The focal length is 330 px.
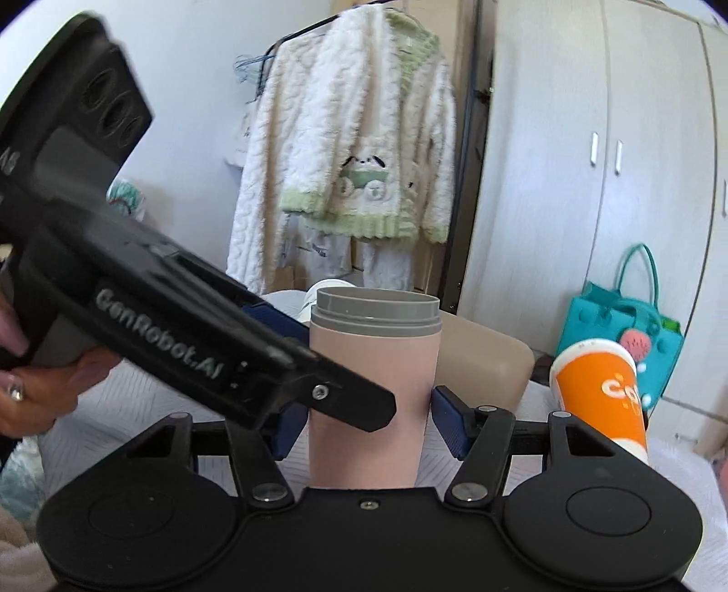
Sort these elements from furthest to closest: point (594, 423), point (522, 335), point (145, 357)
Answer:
point (522, 335), point (594, 423), point (145, 357)

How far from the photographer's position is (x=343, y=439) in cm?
12.5

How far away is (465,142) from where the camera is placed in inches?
35.78

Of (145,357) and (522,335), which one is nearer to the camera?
(145,357)

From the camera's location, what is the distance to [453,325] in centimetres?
26.4

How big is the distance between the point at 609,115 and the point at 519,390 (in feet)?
2.936

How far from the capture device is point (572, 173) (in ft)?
2.388

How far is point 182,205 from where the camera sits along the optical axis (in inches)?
46.86

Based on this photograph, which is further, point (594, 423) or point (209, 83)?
point (209, 83)

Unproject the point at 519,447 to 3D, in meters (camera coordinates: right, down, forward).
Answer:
(0.044, 0.037, 0.086)

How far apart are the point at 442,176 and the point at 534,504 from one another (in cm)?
96.5

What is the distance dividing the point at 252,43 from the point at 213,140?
0.495 m

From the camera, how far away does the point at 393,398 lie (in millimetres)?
113

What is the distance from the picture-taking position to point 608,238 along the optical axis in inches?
28.05

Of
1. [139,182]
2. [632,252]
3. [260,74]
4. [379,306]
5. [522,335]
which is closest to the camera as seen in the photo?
[379,306]

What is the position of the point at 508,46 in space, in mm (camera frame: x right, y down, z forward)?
(419, -805, 696)

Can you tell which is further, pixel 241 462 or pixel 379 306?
pixel 379 306

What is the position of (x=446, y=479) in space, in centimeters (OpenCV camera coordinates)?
(5.1, 10.5, 20.0)

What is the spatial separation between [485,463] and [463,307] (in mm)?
975

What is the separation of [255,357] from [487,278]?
0.952 meters

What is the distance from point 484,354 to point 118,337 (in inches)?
9.05

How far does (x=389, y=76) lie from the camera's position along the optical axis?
653 mm

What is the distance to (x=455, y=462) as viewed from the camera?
0.706 ft
